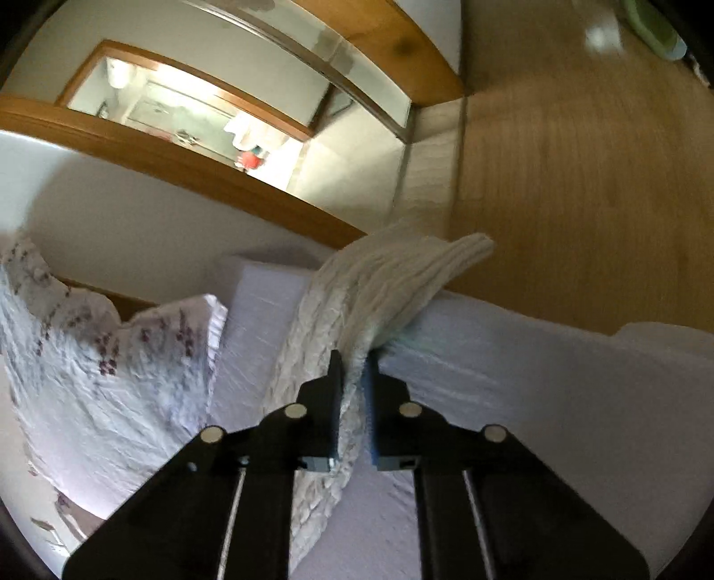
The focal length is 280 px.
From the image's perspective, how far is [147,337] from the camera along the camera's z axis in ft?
0.728

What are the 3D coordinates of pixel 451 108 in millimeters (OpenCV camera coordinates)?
(372, -707, 832)

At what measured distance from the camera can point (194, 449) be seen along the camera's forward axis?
2.37 inches

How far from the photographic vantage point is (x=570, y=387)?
0.077 metres

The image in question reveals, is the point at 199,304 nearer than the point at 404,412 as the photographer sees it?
No

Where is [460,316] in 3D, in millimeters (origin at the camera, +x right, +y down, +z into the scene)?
(49, 11, 120)

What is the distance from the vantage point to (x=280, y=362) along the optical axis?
20.0 cm

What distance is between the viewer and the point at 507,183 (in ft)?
2.097

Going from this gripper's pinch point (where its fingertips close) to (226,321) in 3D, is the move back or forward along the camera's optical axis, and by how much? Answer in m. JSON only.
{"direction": "forward", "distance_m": 0.166}

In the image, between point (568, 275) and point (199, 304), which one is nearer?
point (199, 304)

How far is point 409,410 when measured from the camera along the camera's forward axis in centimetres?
8.0

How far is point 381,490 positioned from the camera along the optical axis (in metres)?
0.118

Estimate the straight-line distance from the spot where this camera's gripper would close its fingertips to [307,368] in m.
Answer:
0.057

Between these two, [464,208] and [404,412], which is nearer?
[404,412]

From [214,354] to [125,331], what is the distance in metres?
0.107

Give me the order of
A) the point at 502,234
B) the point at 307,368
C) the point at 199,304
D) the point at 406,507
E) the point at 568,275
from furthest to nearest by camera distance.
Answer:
the point at 502,234 > the point at 568,275 > the point at 199,304 > the point at 307,368 > the point at 406,507

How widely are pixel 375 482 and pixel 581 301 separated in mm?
594

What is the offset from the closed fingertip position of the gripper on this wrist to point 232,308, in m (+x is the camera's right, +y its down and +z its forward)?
(-0.147, -0.017, 0.174)

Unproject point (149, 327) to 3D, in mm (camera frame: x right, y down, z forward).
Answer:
(-216, 37, 228)

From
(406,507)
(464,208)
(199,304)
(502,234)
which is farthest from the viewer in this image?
(464,208)

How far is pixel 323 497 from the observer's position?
0.138m

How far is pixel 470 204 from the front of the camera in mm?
710

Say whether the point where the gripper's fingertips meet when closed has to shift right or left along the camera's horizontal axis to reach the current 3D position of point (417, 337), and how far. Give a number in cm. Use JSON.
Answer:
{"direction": "right", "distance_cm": 3.0}

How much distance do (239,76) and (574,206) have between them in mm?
1827

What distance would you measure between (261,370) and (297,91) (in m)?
1.927

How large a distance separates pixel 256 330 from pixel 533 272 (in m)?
0.603

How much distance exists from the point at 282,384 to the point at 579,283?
626 millimetres
